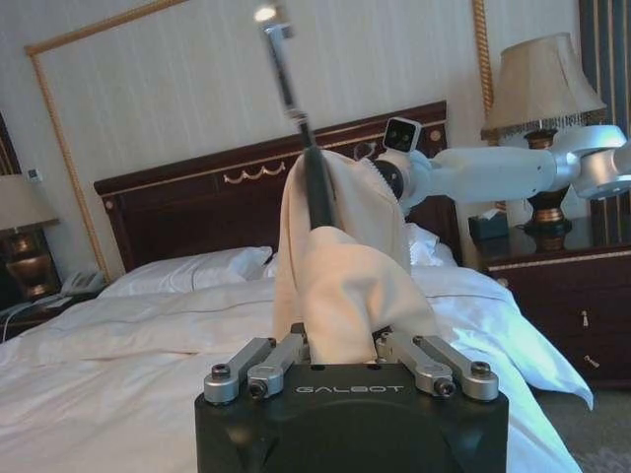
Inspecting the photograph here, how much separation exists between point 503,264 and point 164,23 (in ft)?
6.50

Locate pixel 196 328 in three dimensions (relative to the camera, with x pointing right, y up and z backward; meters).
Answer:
(-0.354, -0.253, -1.136)

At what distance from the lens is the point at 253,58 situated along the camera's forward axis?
1.93 meters

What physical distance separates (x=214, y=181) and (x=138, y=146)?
0.52 metres

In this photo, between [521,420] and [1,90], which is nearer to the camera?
[521,420]

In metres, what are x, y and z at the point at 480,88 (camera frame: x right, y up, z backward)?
(0.732, 0.693, -1.735)

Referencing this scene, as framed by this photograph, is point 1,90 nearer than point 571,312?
No

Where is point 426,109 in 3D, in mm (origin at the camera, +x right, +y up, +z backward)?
(495, 603, -1763)

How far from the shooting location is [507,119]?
1.45 meters

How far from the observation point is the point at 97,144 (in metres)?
2.24

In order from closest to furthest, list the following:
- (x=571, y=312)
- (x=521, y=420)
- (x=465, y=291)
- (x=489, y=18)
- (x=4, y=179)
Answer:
(x=521, y=420)
(x=465, y=291)
(x=571, y=312)
(x=489, y=18)
(x=4, y=179)

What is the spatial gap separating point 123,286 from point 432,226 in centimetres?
154.5

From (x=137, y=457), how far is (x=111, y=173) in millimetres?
1964

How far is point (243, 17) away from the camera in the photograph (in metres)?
1.89

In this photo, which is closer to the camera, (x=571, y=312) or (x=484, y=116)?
(x=571, y=312)

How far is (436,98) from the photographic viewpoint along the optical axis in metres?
1.78

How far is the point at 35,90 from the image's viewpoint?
7.357ft

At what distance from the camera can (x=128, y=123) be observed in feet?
7.09

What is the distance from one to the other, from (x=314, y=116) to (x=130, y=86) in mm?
1041

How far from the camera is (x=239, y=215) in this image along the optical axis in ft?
6.86

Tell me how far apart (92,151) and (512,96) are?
86.58 inches

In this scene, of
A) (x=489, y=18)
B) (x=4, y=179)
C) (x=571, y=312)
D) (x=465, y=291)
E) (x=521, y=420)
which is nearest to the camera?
(x=521, y=420)

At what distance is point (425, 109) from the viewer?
1764 millimetres
